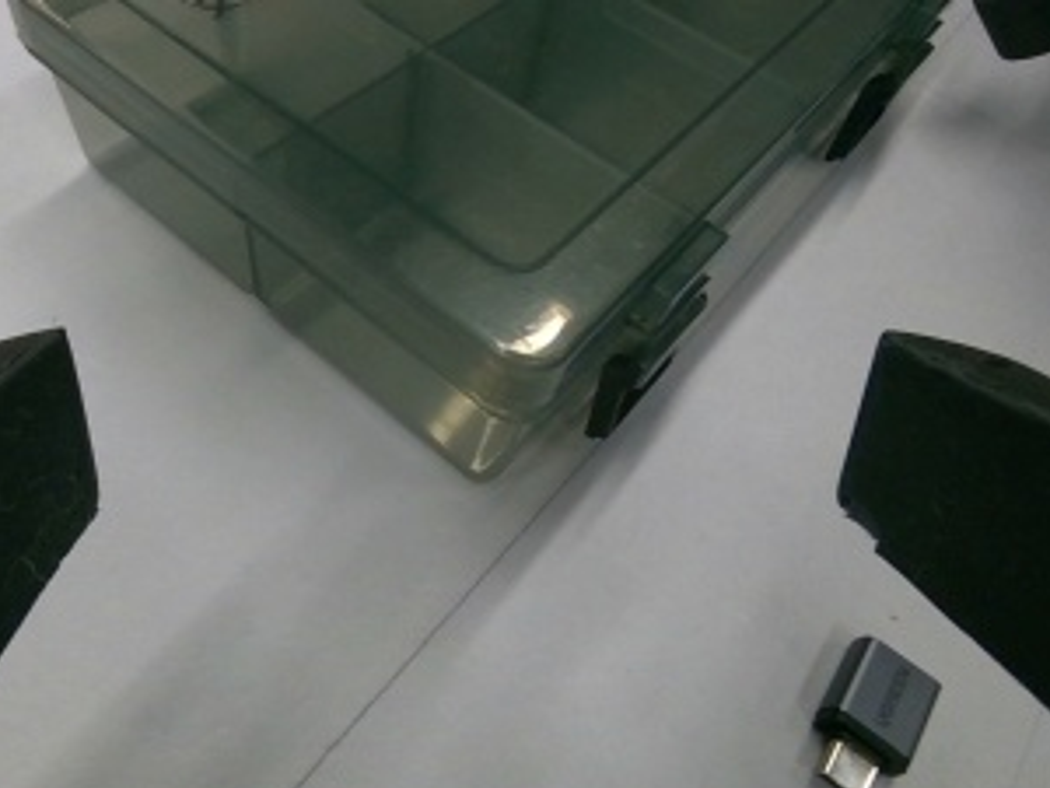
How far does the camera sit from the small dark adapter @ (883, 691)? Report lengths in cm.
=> About 13.1 cm.
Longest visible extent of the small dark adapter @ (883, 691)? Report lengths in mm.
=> About 25 mm.
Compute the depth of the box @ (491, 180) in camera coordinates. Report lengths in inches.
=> About 5.2 in.
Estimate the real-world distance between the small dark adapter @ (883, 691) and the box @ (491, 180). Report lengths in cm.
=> About 11.2 cm.
